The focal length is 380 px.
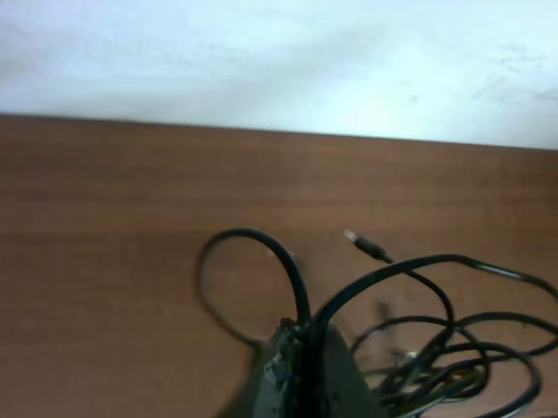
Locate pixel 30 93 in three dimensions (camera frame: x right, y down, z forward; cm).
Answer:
(-28.5, -13.4, 46.3)

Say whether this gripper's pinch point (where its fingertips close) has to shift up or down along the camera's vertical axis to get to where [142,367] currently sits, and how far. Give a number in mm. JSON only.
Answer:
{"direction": "down", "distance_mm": 134}

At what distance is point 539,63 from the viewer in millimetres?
440

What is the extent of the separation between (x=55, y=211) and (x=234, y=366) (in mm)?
271

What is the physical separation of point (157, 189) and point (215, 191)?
0.232ft

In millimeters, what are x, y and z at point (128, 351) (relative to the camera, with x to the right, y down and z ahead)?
(-159, 152, 417)

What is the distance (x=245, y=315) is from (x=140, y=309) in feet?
0.384

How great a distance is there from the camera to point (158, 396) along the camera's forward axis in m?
0.406

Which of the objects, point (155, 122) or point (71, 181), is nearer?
point (71, 181)

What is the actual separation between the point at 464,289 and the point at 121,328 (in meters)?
0.444

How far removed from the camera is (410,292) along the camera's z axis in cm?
49.9

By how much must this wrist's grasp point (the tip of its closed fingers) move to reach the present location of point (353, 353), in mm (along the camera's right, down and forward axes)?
(84, 144, 361)

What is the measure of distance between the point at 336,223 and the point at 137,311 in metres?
0.267

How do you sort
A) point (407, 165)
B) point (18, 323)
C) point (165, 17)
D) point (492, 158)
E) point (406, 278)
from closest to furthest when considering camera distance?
1. point (165, 17)
2. point (18, 323)
3. point (406, 278)
4. point (407, 165)
5. point (492, 158)

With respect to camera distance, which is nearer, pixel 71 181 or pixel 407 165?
pixel 71 181

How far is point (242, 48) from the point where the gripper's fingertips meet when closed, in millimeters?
379

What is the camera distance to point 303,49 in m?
0.412

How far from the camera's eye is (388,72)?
0.450m

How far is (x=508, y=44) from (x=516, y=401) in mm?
447

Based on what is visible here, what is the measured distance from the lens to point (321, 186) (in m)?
0.535

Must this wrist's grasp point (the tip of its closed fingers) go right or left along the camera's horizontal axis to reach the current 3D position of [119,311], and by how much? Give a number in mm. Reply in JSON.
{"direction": "left", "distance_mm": 182}

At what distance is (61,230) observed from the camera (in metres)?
0.452

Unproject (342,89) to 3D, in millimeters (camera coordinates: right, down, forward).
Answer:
(82, -153, 480)

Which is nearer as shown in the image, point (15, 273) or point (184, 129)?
point (15, 273)

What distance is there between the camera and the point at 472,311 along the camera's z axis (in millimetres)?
505

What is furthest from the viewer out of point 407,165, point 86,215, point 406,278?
point 407,165

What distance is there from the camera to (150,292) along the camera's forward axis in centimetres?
44.3
